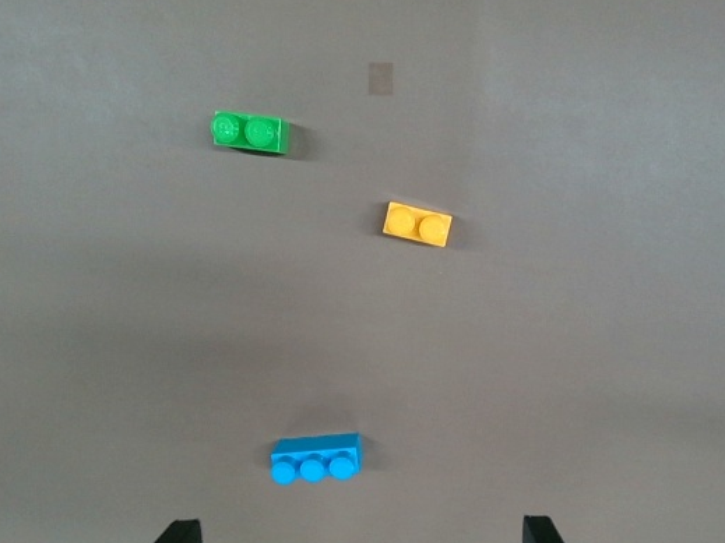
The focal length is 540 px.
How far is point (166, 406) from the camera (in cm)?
61.9
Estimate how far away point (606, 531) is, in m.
0.651
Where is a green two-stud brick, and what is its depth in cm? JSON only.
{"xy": [250, 130], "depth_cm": 49.5}
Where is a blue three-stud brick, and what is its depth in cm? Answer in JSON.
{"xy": [316, 459], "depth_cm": 58.7}
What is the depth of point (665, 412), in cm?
61.1
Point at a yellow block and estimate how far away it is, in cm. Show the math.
Location: (418, 224)
Edges: (384, 216), (449, 232)
Span in pixels = √((449 − 384)² + (232 − 216)²) = 67 px
True span ≈ 6.4 cm
Distance = focal length × true span ÷ span in pixels = 540 × 6.4 ÷ 67 = 51.6 cm
